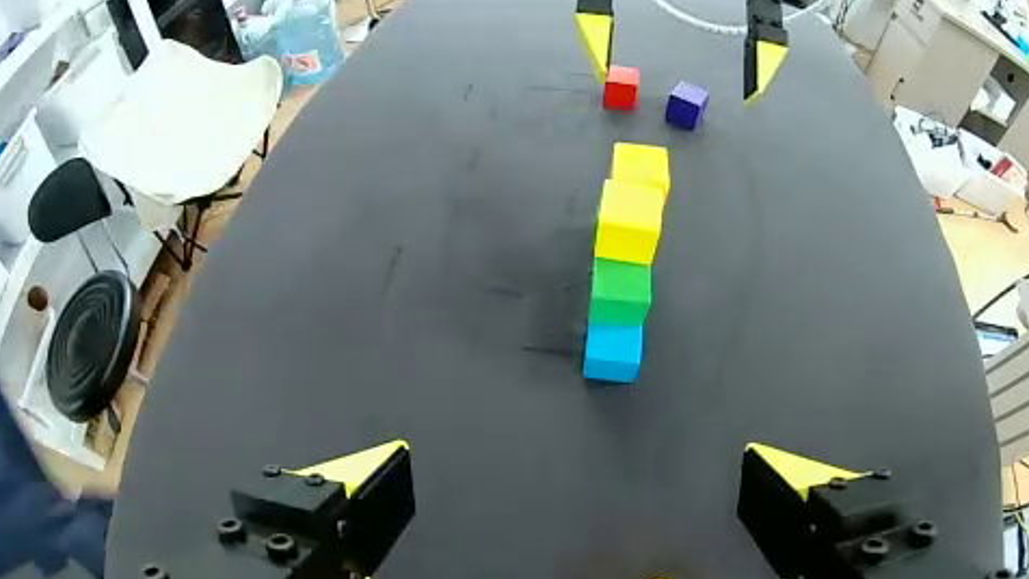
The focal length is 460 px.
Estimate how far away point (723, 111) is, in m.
0.422
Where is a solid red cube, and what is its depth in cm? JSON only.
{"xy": [623, 78], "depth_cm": 38.6}
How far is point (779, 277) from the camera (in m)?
0.315
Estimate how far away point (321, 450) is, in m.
0.231
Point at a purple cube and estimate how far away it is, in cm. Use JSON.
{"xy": [686, 106], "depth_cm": 38.0}
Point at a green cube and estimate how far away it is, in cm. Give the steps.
Position in the image: (623, 294)
Opposite edges: (619, 325), (624, 263)
Apparent size = sqrt((624 - 619)**2 + (325 - 263)**2) = 62 px
True size ~ 3.4 cm
Distance = focal length * true size / apparent size = 460 * 3.4 / 62 = 25.2 cm
